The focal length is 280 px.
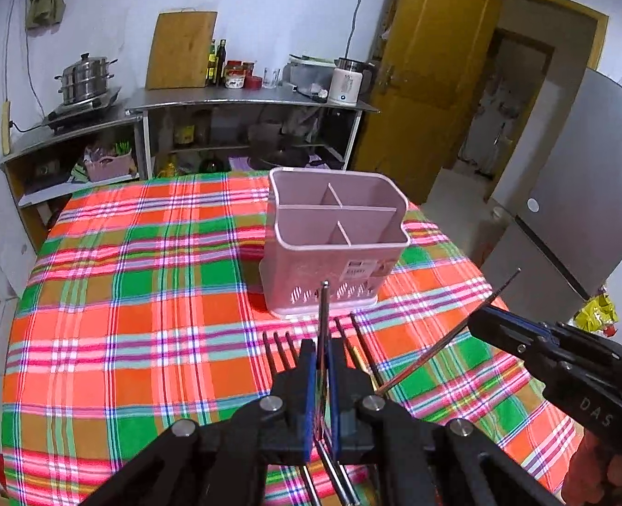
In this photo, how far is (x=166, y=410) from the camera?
0.698 feet

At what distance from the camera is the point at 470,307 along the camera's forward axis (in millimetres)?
382

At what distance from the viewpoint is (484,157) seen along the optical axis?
3.296 m

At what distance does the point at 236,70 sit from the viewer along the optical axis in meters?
1.240

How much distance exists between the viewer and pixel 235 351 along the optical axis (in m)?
0.278

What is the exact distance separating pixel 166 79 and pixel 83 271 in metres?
1.297

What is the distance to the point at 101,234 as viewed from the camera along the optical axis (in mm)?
362

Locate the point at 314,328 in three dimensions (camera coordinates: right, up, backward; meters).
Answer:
(0.004, -0.087, -0.322)

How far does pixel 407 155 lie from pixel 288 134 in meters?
0.783

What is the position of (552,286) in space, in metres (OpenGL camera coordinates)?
(0.934, -0.111, -0.803)

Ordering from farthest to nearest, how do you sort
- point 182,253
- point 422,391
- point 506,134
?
point 506,134, point 182,253, point 422,391

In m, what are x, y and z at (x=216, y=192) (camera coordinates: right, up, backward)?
(-0.177, 0.115, -0.505)

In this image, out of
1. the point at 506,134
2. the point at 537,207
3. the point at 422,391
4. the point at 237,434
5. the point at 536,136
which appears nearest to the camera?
the point at 237,434

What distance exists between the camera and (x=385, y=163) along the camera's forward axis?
66.98 inches

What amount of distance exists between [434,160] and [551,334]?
2036 mm

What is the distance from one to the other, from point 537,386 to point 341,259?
36.0cm

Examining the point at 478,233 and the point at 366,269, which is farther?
the point at 478,233

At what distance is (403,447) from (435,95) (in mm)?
1897

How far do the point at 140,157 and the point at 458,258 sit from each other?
3.922 feet

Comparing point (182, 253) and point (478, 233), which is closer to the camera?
point (182, 253)

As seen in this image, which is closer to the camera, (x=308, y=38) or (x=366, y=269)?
(x=366, y=269)

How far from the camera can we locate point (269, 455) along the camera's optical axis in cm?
6.2

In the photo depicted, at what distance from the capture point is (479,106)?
8.868 feet
